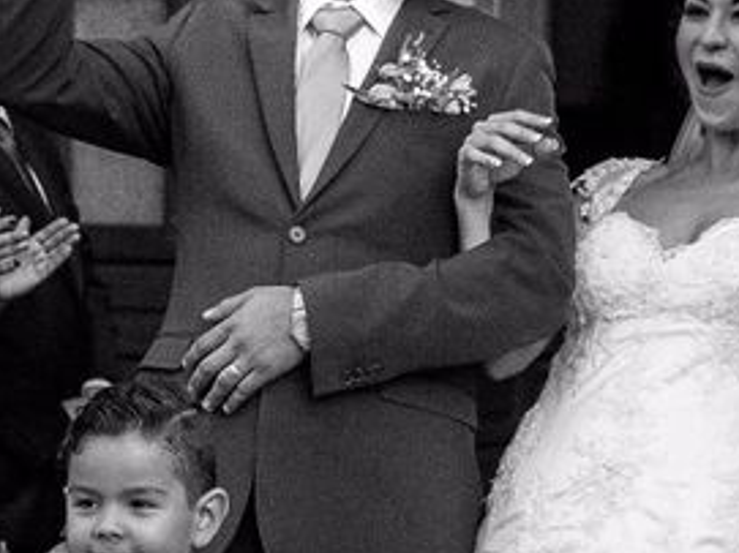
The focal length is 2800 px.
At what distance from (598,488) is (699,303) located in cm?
33

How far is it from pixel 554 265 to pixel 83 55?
2.44ft

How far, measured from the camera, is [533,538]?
4267 mm

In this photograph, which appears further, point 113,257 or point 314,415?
point 113,257

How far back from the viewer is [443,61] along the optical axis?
13.3ft

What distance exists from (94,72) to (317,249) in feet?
1.37

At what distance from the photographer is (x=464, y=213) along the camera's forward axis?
398 centimetres

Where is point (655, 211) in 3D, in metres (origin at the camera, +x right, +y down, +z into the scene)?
(0.47, -0.11, 4.58)

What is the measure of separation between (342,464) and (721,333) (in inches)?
28.3

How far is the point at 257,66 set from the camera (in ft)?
13.3

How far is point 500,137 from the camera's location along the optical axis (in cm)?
380

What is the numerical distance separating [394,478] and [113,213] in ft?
7.70

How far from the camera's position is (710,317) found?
4.33m

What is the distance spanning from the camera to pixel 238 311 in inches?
152

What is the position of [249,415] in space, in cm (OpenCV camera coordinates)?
(-17, 20, 392)

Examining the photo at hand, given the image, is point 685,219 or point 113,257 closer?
point 685,219

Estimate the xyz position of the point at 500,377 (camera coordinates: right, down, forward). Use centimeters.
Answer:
(20, 15, 423)

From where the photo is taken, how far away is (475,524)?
413cm

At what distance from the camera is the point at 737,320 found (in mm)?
4325

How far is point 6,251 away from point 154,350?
0.84 meters
